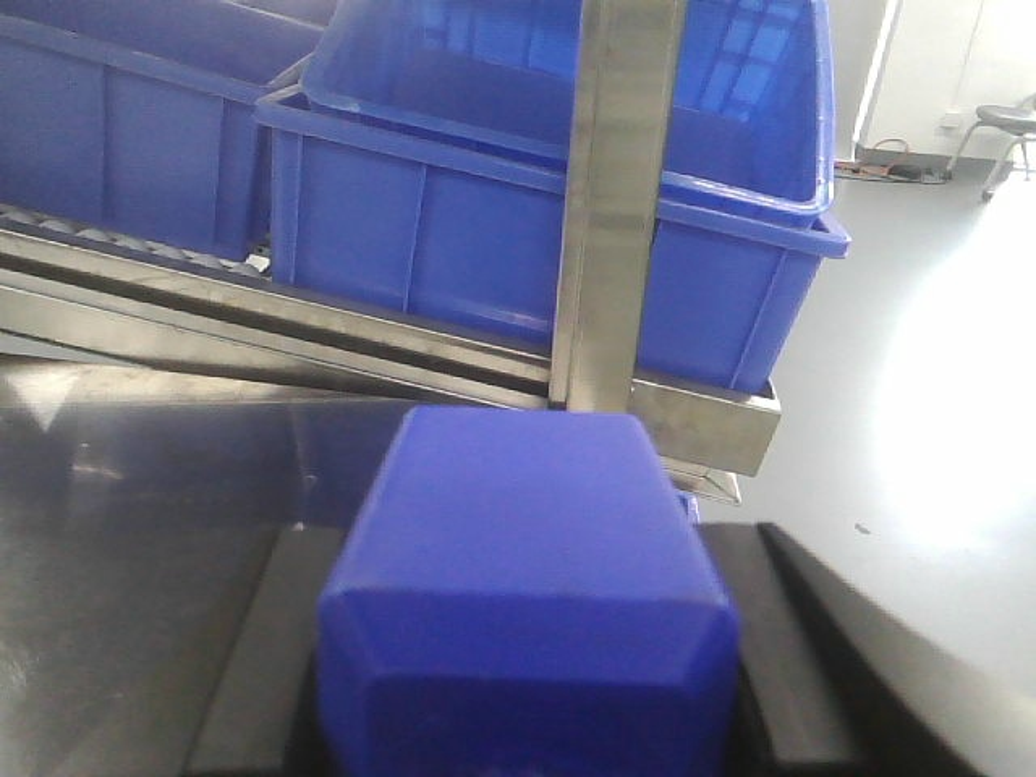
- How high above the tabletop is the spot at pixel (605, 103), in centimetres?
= 24.3
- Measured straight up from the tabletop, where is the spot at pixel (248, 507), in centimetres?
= 0.0
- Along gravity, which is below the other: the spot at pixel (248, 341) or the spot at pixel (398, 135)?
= spot at pixel (248, 341)
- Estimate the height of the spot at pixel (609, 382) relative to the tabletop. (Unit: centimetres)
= 3.4
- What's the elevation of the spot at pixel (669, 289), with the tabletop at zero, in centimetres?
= 8.7
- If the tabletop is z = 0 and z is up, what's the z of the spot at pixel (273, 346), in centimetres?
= 2.2
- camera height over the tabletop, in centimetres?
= 33.2
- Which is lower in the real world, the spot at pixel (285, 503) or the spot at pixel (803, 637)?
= spot at pixel (285, 503)
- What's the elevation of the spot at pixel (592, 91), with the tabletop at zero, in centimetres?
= 25.0
